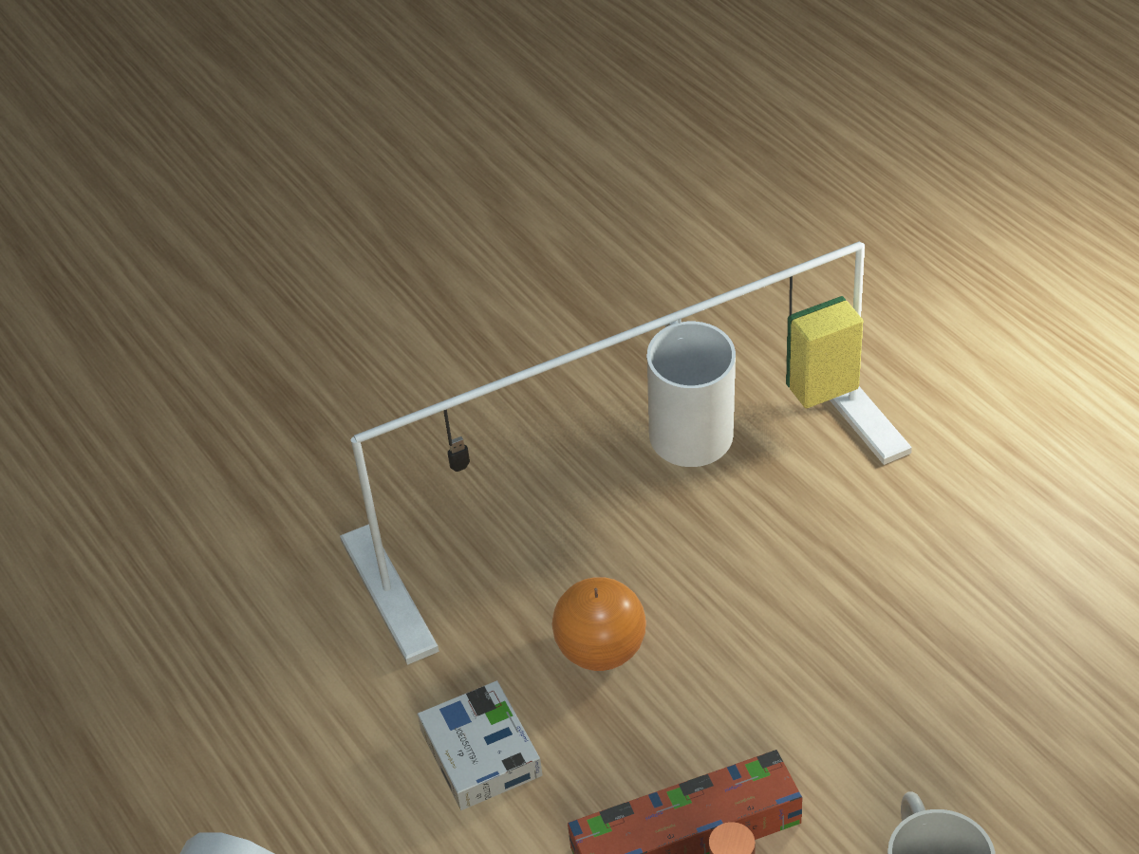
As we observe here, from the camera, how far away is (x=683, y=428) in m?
1.674

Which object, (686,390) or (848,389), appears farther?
(848,389)

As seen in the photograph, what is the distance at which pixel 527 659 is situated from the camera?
168.2 centimetres

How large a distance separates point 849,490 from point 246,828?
621 millimetres

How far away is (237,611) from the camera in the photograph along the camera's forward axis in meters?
1.740

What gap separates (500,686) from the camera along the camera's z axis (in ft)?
5.352

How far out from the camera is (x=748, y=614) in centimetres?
169.9

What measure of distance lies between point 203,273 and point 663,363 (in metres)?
0.601

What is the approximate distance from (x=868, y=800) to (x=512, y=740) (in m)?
0.291

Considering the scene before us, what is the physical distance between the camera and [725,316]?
1.963 metres

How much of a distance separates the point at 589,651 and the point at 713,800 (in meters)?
0.172

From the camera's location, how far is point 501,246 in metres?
2.062

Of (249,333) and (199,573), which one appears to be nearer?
(199,573)

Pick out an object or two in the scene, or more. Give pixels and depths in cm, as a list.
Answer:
- sponge (824, 351): 173.1 cm

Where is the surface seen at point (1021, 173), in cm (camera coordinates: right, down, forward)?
(48.4, -27.2, 208.6)

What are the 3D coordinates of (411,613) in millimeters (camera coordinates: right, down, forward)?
(-139, 163, 1710)

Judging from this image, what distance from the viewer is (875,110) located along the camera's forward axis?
2179 mm

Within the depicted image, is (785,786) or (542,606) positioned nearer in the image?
(785,786)
